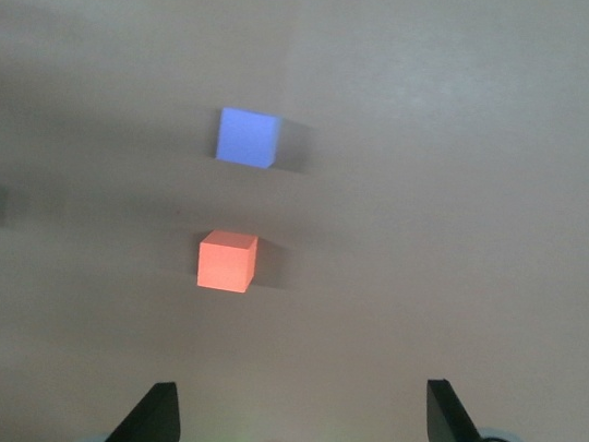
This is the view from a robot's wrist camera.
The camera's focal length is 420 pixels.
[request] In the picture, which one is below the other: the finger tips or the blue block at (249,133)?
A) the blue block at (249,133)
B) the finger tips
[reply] B) the finger tips
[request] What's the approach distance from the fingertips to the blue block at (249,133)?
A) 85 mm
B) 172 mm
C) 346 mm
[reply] C) 346 mm
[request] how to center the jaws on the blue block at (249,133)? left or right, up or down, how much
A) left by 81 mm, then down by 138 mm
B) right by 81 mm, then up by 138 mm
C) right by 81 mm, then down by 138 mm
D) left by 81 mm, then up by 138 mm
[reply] D) left by 81 mm, then up by 138 mm
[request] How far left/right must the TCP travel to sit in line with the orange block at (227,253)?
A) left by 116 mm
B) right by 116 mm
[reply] A) left by 116 mm
